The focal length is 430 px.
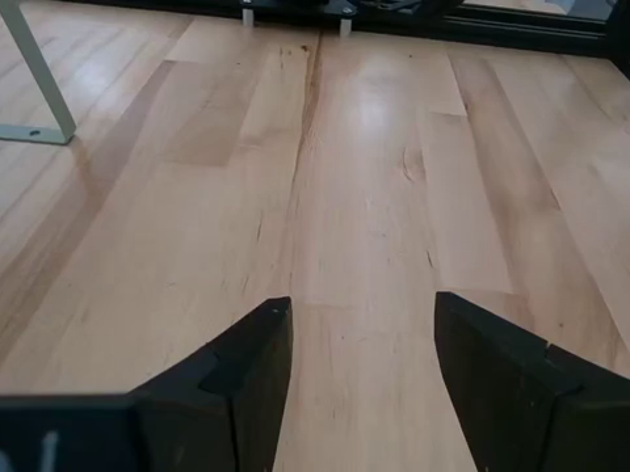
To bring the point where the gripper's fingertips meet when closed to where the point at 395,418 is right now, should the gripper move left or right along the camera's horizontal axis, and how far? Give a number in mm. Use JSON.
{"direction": "right", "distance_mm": 21}

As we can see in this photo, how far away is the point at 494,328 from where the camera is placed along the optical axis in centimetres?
8.2

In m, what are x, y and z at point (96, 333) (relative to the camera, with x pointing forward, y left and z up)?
(0.199, 0.102, -0.046)

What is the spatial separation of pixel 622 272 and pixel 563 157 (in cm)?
11.6

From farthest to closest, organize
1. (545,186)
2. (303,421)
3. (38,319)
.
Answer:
1. (545,186)
2. (38,319)
3. (303,421)

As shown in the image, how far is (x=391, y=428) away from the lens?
17.7 centimetres

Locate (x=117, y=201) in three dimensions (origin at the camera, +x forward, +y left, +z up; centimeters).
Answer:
(26.1, 12.0, 2.1)

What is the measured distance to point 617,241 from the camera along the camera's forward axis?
26.3 cm

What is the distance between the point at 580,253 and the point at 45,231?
315 mm

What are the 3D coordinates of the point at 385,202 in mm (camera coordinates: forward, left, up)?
(276, -46, 22)

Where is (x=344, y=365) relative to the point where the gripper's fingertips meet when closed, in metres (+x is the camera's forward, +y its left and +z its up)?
(0.087, 0.000, -0.040)

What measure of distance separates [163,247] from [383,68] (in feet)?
0.931

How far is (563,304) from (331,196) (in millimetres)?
149

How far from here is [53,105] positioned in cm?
27.6

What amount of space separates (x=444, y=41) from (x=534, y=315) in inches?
14.20

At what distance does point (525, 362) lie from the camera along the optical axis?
0.221 feet

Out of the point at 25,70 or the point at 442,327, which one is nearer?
the point at 442,327

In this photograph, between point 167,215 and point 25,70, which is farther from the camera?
point 25,70

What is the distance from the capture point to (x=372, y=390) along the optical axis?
188mm

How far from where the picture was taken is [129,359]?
0.629ft

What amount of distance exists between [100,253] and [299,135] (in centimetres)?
16.2

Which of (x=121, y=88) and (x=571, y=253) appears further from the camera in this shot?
(x=121, y=88)

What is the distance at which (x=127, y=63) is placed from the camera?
0.382 m

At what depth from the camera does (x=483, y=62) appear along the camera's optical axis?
0.439 meters

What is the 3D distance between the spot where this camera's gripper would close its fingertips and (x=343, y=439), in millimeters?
90

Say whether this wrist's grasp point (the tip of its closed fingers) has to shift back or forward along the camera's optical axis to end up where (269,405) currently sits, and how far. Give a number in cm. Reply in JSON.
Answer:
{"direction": "back", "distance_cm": 2.9}

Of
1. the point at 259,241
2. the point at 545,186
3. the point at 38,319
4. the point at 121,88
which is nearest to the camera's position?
the point at 38,319
